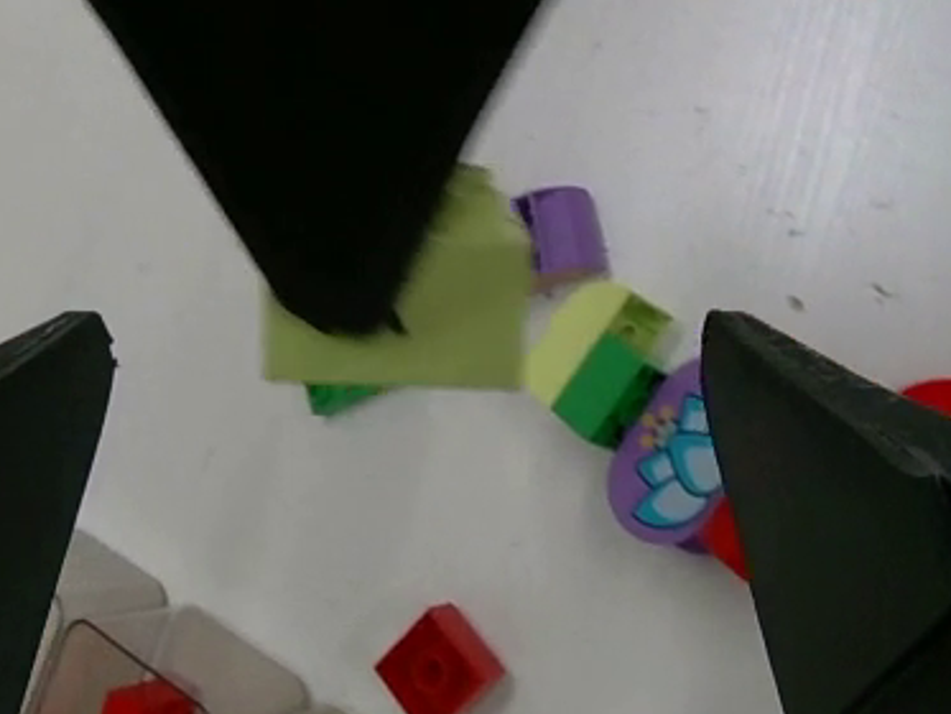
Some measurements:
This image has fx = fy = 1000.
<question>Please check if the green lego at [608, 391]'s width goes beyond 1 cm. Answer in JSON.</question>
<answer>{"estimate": true}</answer>
